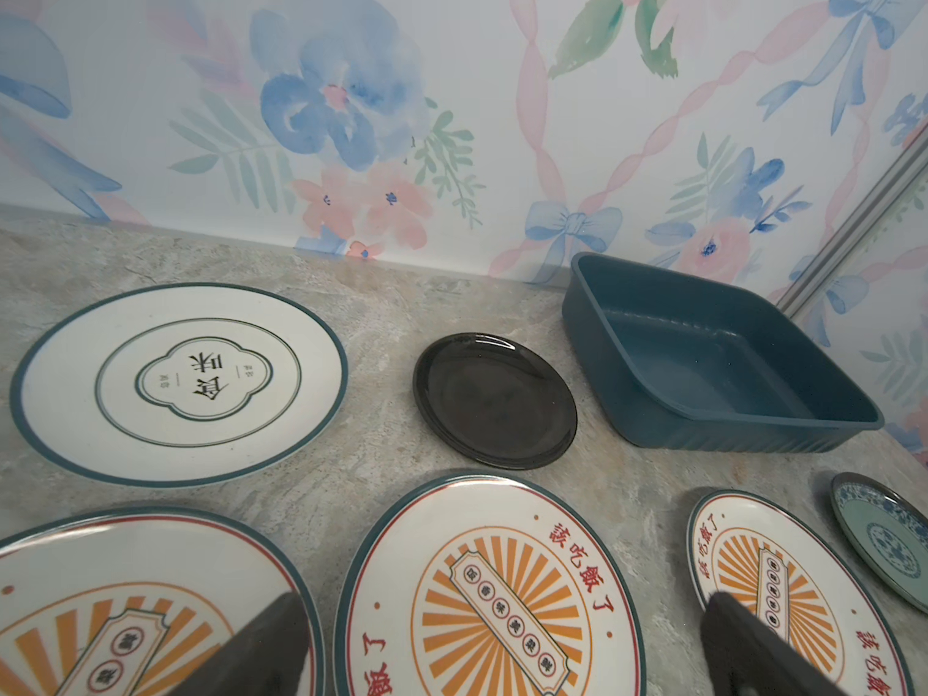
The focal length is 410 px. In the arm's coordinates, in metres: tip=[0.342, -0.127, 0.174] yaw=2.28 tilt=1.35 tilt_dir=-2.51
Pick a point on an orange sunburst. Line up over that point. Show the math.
Orange sunburst: pixel (484, 690)
Where the gripper would land: below the image
Offset right in the image ≈ 0.038 m
Offset up in the image ≈ 0.026 m
Image right, in the arm's axes = (cos(yaw), sin(yaw)) = (cos(2.28), sin(2.28)) = (-0.651, 0.759)
Image up, in the arm's axes = (-sin(yaw), cos(yaw)) = (-0.759, -0.651)
Move = offset right · image right + offset up · image up = 0.038 · (-0.651, 0.759) + 0.026 · (-0.759, -0.651) = (-0.044, 0.012) m
Target = tip + move = (0.342, -0.127) + (-0.044, 0.012) = (0.298, -0.115) m
Length of the move = √((-0.044)² + 0.012²) = 0.046 m
Lined up to begin with (within 0.02 m)? 0.046 ≥ 0.02, so no
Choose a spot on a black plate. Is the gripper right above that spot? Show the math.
Black plate: pixel (496, 404)
Where the gripper would land: below the image
Offset right in the image ≈ 0.038 m
Offset up in the image ≈ 0.226 m
Image right, in the arm's axes = (cos(yaw), sin(yaw)) = (cos(2.28), sin(2.28)) = (-0.651, 0.759)
Image up, in the arm's axes = (-sin(yaw), cos(yaw)) = (-0.759, -0.651)
Move = offset right · image right + offset up · image up = 0.038 · (-0.651, 0.759) + 0.226 · (-0.759, -0.651) = (-0.196, -0.118) m
Target = tip + move = (0.342, -0.127) + (-0.196, -0.118) = (0.146, -0.245) m
Length of the move = √((-0.196)² + (-0.118)²) = 0.229 m
Lined up (within 0.02 m)? 0.229 ≥ 0.02, so no
